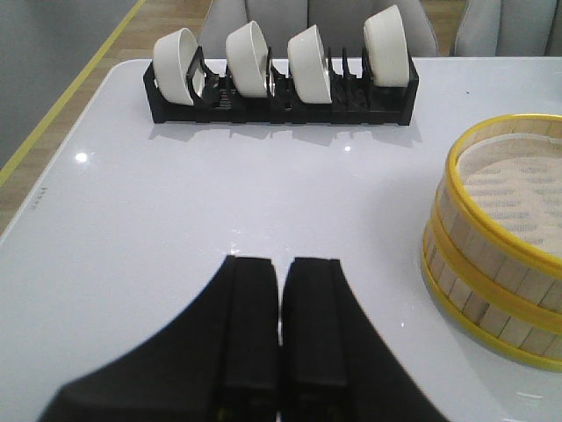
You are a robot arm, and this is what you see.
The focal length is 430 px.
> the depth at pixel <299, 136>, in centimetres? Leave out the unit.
65.3
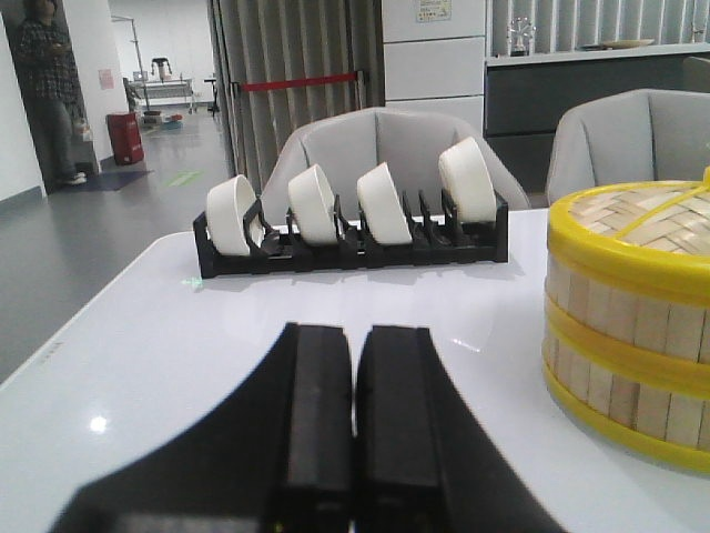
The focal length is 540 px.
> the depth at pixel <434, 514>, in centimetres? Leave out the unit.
7.2
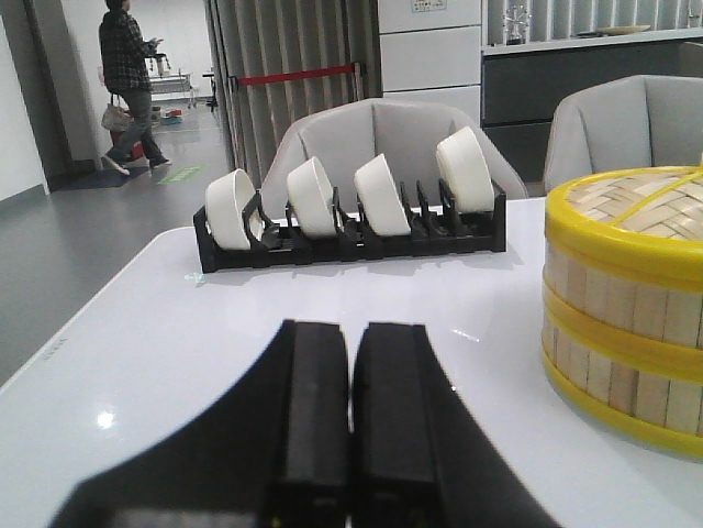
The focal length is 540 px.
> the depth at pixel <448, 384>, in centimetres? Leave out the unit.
10.1
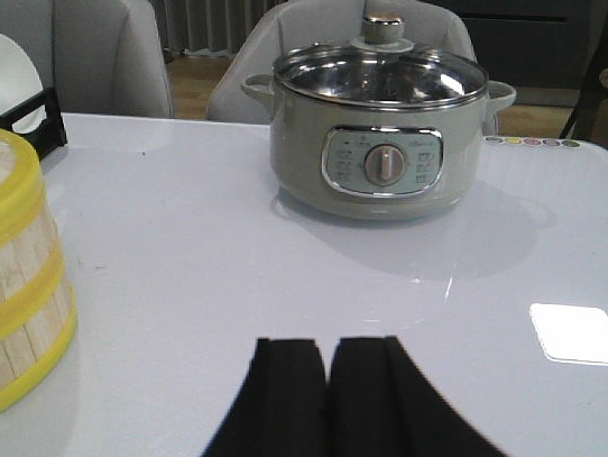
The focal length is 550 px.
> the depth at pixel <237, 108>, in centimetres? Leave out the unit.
92.2
